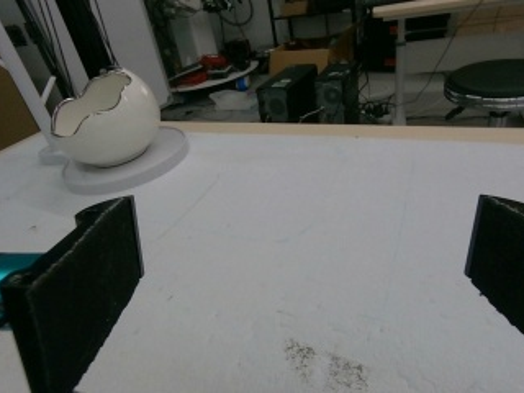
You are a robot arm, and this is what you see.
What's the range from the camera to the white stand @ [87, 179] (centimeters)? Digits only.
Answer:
43.4
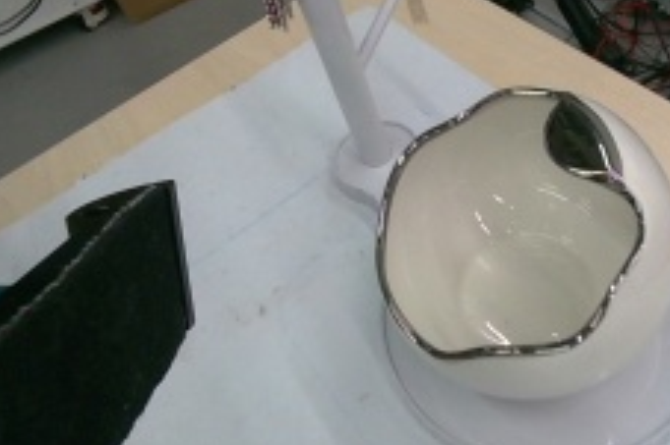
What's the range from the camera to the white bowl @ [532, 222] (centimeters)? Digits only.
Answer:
32.8
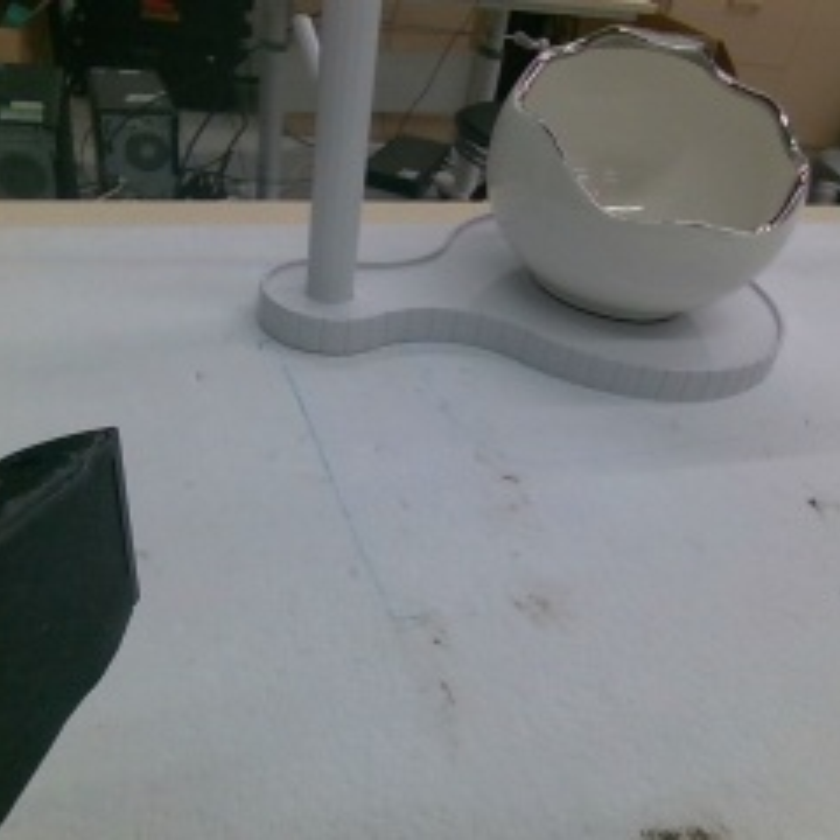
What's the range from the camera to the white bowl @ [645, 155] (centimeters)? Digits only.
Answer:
37.2
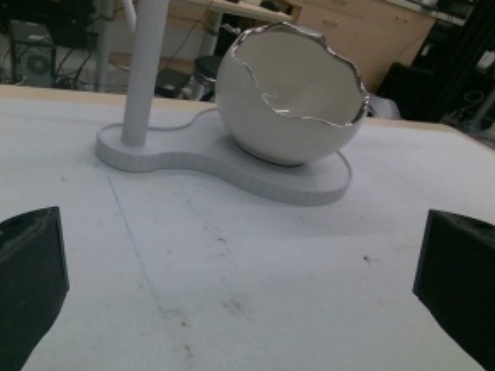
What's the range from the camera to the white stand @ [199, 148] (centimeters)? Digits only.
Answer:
32.9
